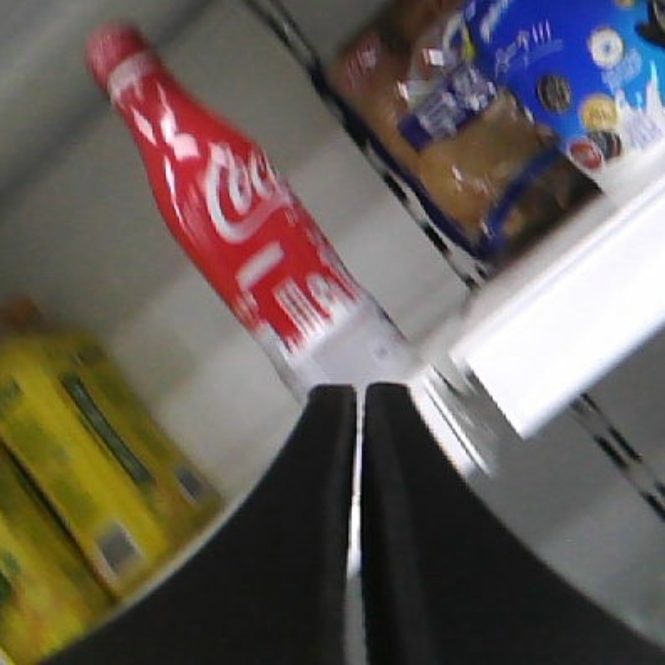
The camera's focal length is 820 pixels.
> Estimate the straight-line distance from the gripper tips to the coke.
9.2 inches
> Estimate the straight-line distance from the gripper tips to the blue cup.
11.1 inches
